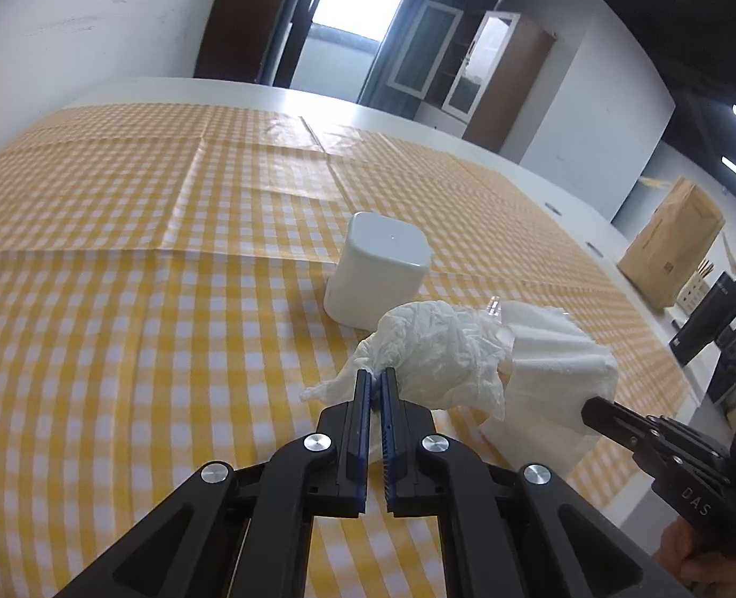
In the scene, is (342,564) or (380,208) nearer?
(342,564)

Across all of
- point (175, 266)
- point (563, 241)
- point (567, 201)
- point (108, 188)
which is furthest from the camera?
point (567, 201)

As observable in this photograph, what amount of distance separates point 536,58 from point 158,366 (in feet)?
9.57

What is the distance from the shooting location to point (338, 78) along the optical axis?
2.93 m

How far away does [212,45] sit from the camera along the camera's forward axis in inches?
57.88

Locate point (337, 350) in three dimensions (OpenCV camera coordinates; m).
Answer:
(-0.019, 0.032, 0.201)

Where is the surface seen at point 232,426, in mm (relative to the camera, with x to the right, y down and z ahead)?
(-67, 62, 143)

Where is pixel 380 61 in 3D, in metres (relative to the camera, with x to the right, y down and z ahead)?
(0.109, -2.345, 2.613)

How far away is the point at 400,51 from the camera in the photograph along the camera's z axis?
8.240ft

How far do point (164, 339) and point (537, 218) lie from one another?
73.2 centimetres

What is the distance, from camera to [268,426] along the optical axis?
0.15m

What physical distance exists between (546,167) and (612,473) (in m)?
2.66

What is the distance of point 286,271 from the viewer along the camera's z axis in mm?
241

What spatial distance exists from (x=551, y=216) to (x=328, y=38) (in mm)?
3228

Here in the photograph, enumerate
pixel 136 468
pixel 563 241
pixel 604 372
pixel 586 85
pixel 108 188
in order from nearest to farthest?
pixel 136 468 → pixel 604 372 → pixel 108 188 → pixel 563 241 → pixel 586 85

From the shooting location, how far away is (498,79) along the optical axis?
6.308ft

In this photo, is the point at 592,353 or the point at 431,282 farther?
the point at 431,282

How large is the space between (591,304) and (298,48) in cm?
333.1

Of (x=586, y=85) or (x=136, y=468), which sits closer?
(x=136, y=468)

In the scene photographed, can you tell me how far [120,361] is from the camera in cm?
13.9

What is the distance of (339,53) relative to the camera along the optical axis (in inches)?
107.74

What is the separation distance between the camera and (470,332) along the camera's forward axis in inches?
5.07

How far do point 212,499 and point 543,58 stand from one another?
297.8 centimetres
